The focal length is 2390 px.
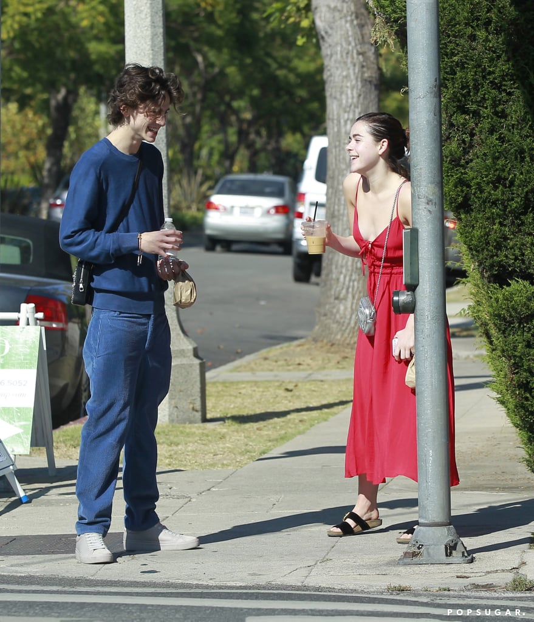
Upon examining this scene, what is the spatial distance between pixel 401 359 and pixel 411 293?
0.73 metres

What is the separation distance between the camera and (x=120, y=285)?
10227 mm

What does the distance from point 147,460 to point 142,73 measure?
1.74 m

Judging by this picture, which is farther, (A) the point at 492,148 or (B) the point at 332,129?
(B) the point at 332,129

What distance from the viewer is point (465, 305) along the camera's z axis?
37.6 meters

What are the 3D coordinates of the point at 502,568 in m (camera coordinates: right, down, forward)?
(0.96, 1.05, 9.74)

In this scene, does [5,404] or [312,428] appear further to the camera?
[312,428]

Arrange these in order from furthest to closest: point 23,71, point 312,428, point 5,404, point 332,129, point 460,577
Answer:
point 23,71
point 332,129
point 312,428
point 5,404
point 460,577

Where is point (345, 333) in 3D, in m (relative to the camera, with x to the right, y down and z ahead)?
(0.89, 0.25, 27.28)

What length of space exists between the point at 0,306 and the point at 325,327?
11749 mm

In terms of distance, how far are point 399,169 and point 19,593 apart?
10.1 feet

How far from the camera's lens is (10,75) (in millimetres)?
65437

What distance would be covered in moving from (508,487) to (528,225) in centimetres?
312

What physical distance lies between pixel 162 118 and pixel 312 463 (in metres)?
5.04

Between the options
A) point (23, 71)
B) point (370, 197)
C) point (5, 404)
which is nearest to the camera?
point (370, 197)

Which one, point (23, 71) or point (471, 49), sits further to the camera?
point (23, 71)

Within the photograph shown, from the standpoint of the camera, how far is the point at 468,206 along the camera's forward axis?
34.9 feet

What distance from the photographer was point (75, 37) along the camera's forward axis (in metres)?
62.2

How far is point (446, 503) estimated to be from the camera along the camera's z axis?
9.98 m

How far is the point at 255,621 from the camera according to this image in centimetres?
829

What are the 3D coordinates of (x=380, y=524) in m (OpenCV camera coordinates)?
(0.55, 1.03, 11.57)

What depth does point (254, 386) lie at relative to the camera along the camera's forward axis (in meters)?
22.5

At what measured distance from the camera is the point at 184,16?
67.1 m
